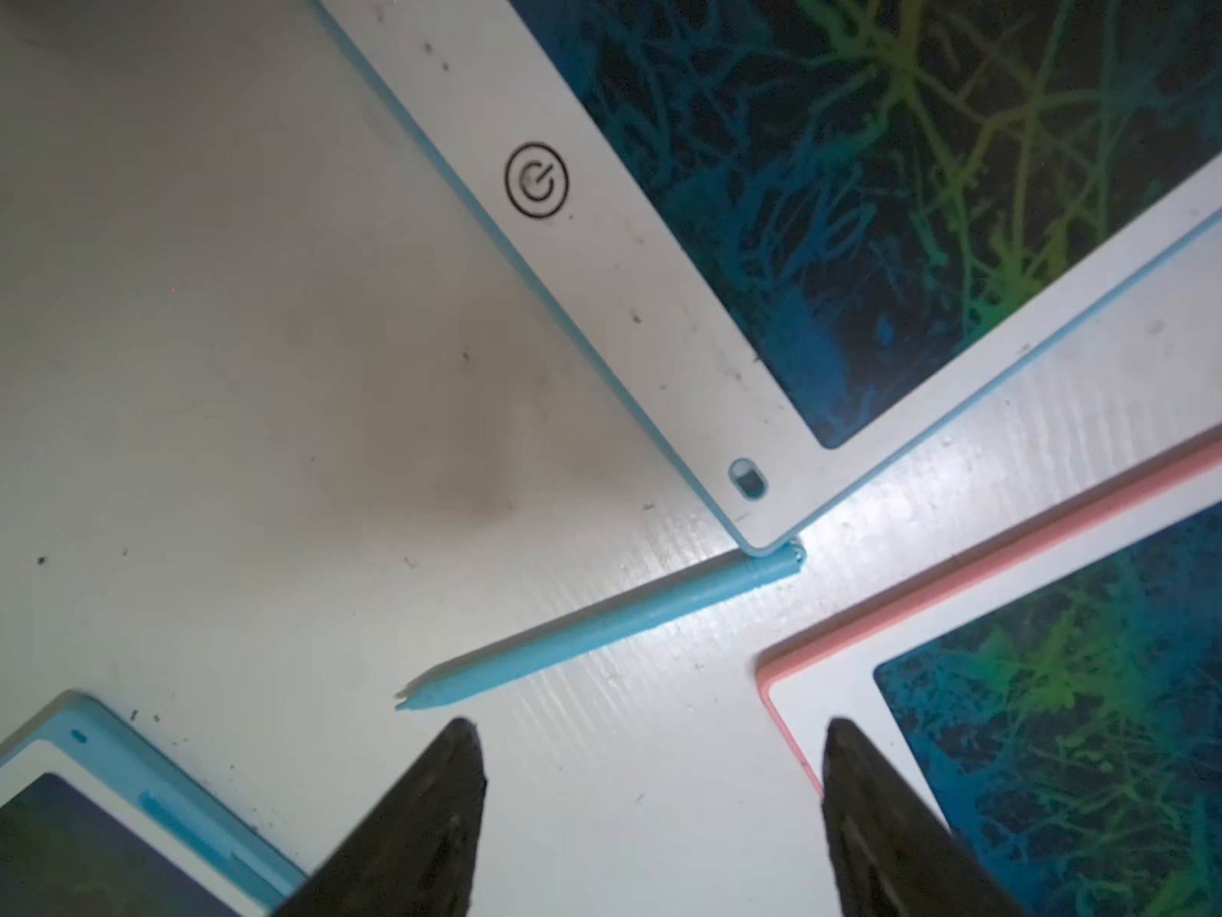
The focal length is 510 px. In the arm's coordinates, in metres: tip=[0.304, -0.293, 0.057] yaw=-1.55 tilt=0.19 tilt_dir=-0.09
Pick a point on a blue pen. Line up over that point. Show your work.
Blue pen: pixel (744, 575)
Spot straight below the gripper: (648, 614)
Error right in the picture ≈ 0.024 m
Error up in the picture ≈ 0.010 m
Picture right, in the arm's axes = (cos(yaw), sin(yaw)) = (cos(-1.55), sin(-1.55)) = (0.021, -1.000)
Picture up, in the arm's axes = (-sin(yaw), cos(yaw)) = (1.000, 0.021)
Move = error right · picture right + error up · picture up = 0.024 · (0.021, -1.000) + 0.010 · (1.000, 0.021) = (0.011, -0.024) m
New position = tip + move = (0.304, -0.293) + (0.011, -0.024) = (0.315, -0.317) m
Distance to move = √(0.011² + (-0.024)²) = 0.026 m
Already lined up (within 0.02 m)? 0.026 ≥ 0.02, so no
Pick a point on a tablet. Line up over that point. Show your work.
Tablet: pixel (810, 205)
Spot straight below the gripper: (648, 614)
Error right in the picture ≈ 0.034 m
Error up in the picture ≈ 0.092 m
Picture right, in the arm's axes = (cos(yaw), sin(yaw)) = (cos(-1.55), sin(-1.55)) = (0.021, -1.000)
Picture up, in the arm's axes = (-sin(yaw), cos(yaw)) = (1.000, 0.021)
Move = error right · picture right + error up · picture up = 0.034 · (0.021, -1.000) + 0.092 · (1.000, 0.021) = (0.093, -0.032) m
New position = tip + move = (0.304, -0.293) + (0.093, -0.032) = (0.397, -0.325) m
Distance to move = √(0.093² + (-0.032)²) = 0.098 m
Already lined up (within 0.02 m)? 0.098 ≥ 0.02, so no
